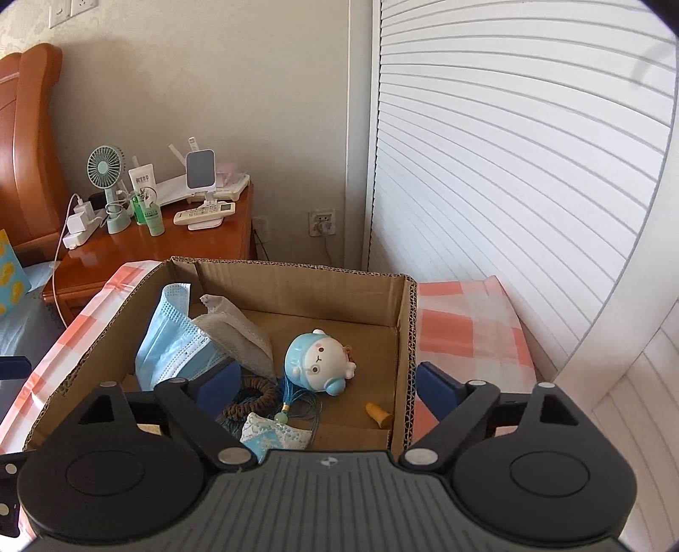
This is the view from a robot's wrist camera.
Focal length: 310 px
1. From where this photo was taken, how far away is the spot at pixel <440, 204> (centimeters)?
50.6 cm.
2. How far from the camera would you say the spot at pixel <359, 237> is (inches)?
39.6 in.
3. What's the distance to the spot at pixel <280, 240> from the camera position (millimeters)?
995 mm.
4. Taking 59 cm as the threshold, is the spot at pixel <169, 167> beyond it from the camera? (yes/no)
Yes.
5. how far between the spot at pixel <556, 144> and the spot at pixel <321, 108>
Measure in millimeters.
671 mm.
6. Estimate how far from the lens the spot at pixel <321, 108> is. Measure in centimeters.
74.7 cm.
